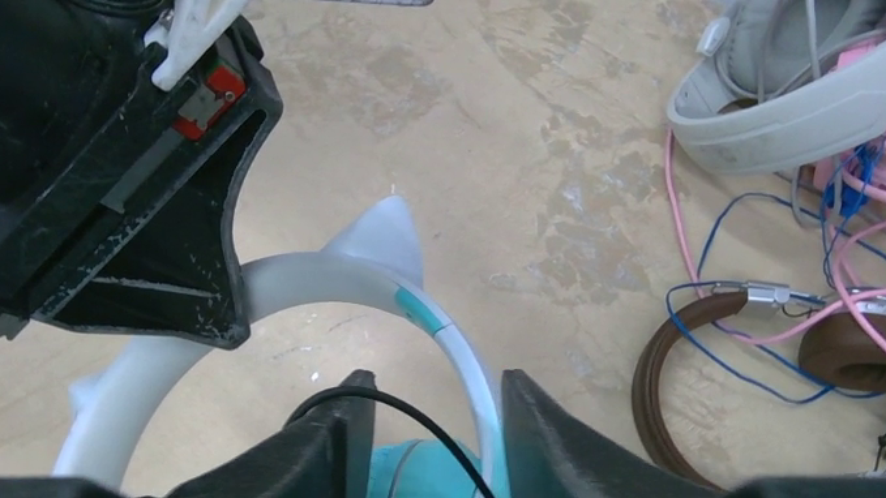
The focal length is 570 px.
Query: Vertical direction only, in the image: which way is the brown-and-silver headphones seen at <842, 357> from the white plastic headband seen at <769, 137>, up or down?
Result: down
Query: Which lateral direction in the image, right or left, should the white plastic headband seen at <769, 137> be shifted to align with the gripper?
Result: left
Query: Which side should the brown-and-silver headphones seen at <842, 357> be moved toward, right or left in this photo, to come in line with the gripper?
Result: left
